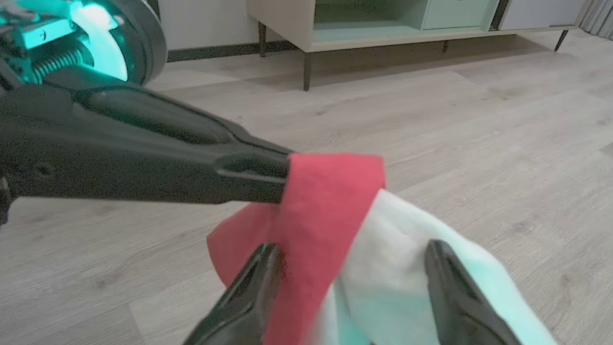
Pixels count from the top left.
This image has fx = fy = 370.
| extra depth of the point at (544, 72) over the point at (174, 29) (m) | 0.5 |
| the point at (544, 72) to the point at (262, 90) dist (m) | 1.6 |
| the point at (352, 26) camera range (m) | 1.5 |
